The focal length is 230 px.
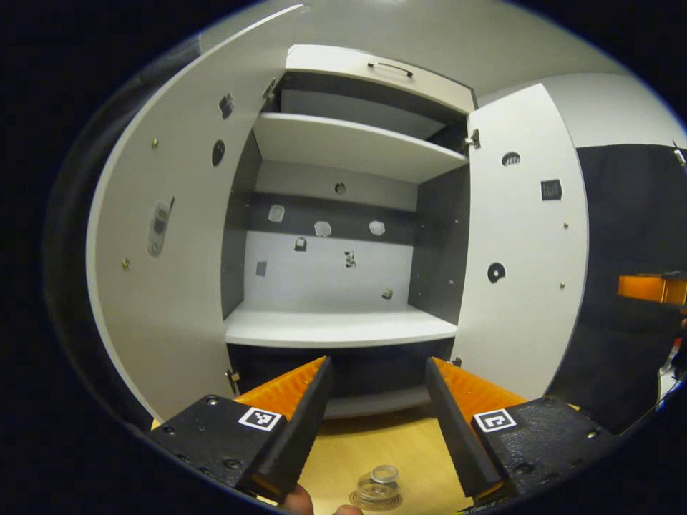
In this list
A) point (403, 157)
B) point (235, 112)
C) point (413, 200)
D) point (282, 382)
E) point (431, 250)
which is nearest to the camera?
point (282, 382)

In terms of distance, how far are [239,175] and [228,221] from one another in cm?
10.6

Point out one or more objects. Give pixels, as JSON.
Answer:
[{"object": "bottle", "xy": [378, 485]}]

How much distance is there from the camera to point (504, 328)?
0.291 metres

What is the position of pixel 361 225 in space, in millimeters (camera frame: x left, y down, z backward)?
(-49, -103, -646)

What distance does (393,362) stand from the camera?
572 millimetres

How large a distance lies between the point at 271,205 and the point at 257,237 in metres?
0.106

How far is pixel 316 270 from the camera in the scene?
62.6cm

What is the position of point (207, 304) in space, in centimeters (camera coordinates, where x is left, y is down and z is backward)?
(18.1, 6.7, -25.7)

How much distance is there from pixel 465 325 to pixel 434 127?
24.54 inches

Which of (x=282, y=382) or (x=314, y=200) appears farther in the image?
(x=314, y=200)

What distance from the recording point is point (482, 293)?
359mm

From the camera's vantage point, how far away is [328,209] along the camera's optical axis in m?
0.629

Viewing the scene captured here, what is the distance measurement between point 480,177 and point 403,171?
241mm

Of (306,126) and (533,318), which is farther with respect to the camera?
(306,126)

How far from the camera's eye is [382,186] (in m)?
0.655

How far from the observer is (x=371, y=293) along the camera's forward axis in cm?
65.6

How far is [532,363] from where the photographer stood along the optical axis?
0.723ft
